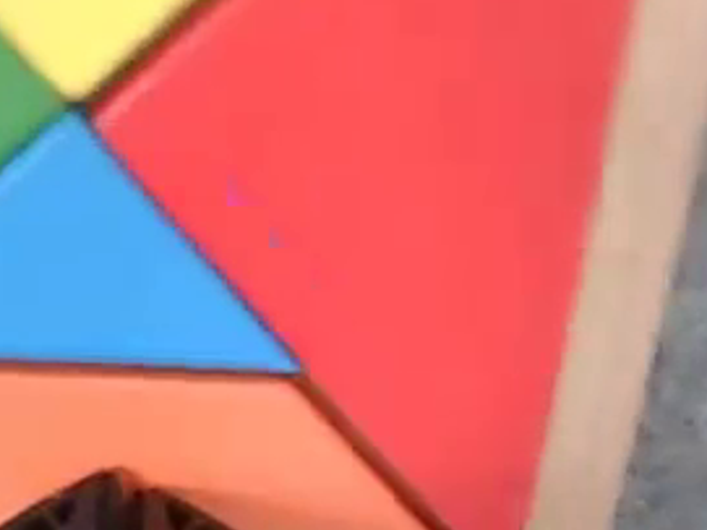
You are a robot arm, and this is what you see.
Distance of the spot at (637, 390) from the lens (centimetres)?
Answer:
Depth: 12.7 centimetres.
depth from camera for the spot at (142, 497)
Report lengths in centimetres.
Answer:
Maybe 12.0 centimetres.
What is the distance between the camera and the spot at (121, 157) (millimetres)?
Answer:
Its depth is about 109 millimetres.
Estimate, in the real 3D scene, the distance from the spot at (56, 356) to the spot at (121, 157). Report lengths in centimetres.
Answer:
Best guess: 2.1 centimetres.
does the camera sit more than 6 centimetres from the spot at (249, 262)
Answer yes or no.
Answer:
Yes.
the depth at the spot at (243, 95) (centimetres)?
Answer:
The depth is 10.9 centimetres.
